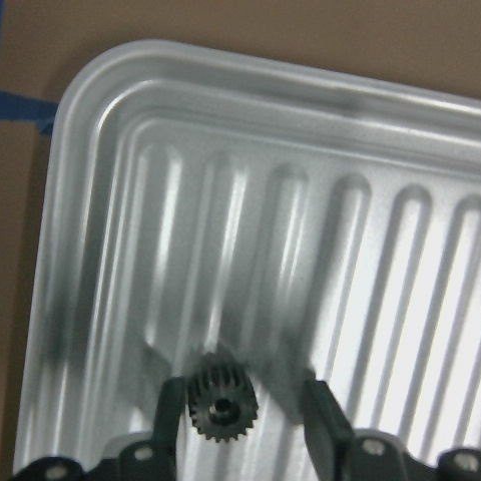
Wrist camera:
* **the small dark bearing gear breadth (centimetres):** 2
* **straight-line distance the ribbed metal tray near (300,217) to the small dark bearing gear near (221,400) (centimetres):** 6
